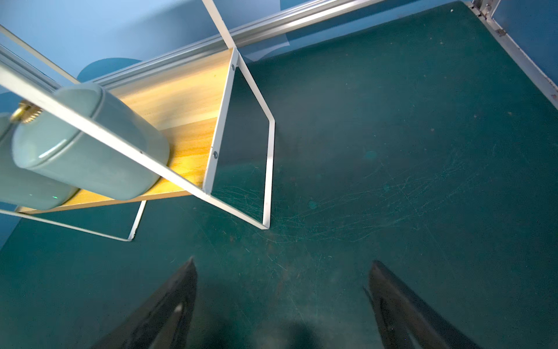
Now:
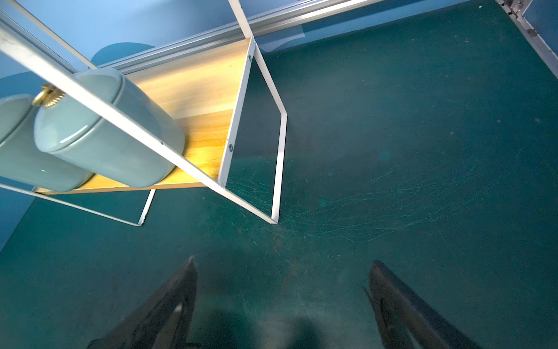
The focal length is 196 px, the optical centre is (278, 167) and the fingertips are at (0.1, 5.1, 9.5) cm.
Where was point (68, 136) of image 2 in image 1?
[47, 151]
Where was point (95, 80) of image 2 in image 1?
[74, 95]
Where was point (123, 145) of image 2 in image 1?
[105, 157]
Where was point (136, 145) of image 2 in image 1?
[118, 157]
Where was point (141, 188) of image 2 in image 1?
[127, 200]
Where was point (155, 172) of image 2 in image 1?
[140, 183]
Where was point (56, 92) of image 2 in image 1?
[34, 108]
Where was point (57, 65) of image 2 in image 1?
[40, 83]
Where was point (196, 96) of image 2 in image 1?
[181, 107]
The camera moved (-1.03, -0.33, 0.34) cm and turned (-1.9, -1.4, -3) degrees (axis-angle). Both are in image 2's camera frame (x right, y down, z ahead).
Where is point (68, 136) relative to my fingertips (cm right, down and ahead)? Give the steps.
Same point in image 1: (47, 151)
Lens distortion: small, but non-square pixels can throw off triangulation
Depth ~ 14.0 cm
Right of the camera ~ -15.1 cm
Down from the camera ~ -2.0 cm
Offset = (right, down, depth) - fingertips = (-15.1, -2.0, 14.0) - (0.1, 5.1, 9.5) = (-15.2, -7.1, 4.5) cm
Between the fingers? no
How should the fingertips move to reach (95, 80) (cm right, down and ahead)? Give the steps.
Same point in image 1: (74, 95)
Lens distortion: small, but non-square pixels can throw off triangulation
Depth ~ 15.1 cm
Right of the camera ~ -14.2 cm
Down from the camera ~ -6.2 cm
Offset = (right, down, depth) - fingertips = (-14.2, -6.2, 15.1) - (0.1, 5.1, 9.5) = (-14.3, -11.3, 5.6) cm
Between the fingers? no
